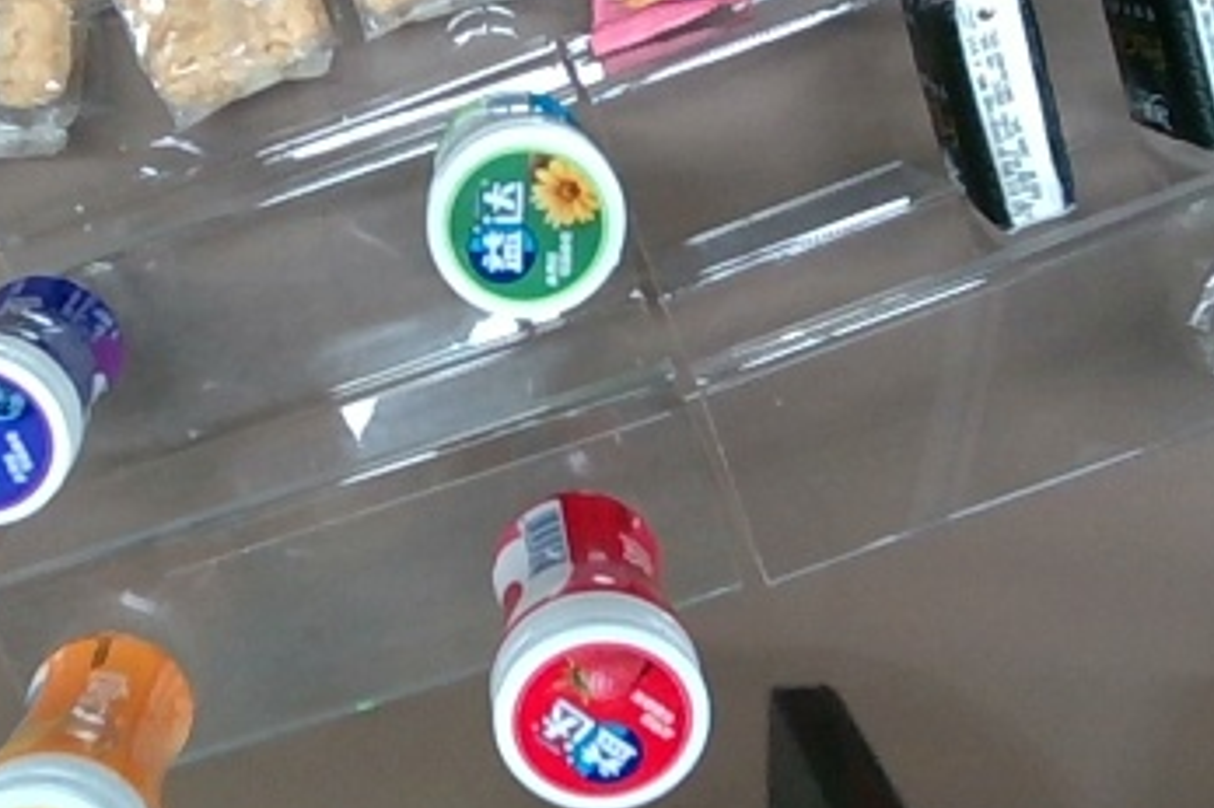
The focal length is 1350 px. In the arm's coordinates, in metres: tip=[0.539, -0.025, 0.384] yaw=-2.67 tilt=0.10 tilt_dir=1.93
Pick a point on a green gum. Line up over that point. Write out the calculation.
Green gum: at (526, 208)
Where the gripper would land: (447, 247)
Offset right in the image ≈ 0.022 m
Offset up in the image ≈ 0.010 m
Image right, in the arm's axes = (cos(yaw), sin(yaw)) = (cos(-2.67), sin(-2.67)) = (-0.891, -0.454)
Image up, in the arm's axes = (-sin(yaw), cos(yaw)) = (0.454, -0.891)
Move = offset right × image right + offset up × image up = 0.022 × (-0.891, -0.454) + 0.010 × (0.454, -0.891) = (-0.015, -0.019) m
Goal = tip + move = (0.539, -0.025) + (-0.015, -0.019) = (0.524, -0.044) m
Distance to move = √((-0.015)² + (-0.019)²) = 0.024 m
Lined up already (within 0.02 m)? 0.024 ≥ 0.02, so no
